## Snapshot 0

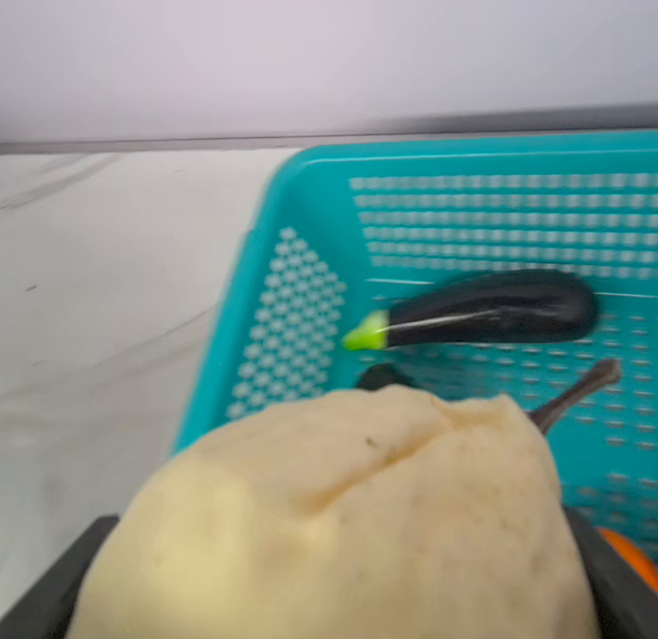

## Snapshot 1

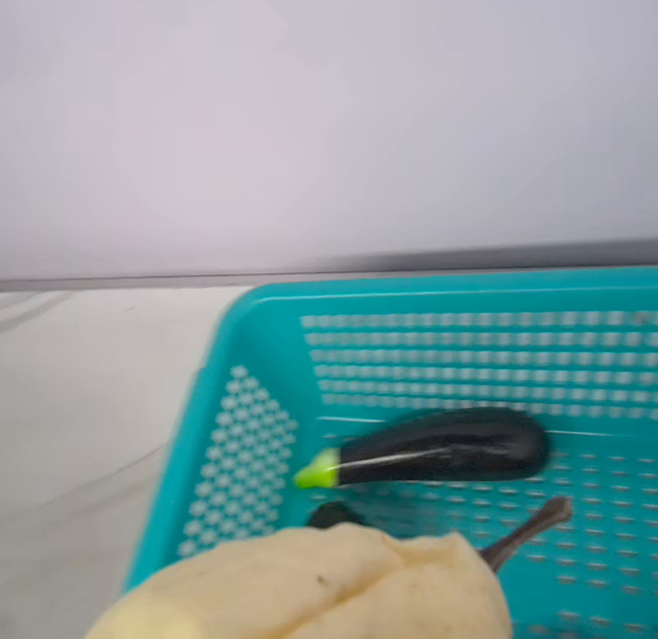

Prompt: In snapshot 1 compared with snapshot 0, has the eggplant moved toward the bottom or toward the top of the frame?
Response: toward the bottom

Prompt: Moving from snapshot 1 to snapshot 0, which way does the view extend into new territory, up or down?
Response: down

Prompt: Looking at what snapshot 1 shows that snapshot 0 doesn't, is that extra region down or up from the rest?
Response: up

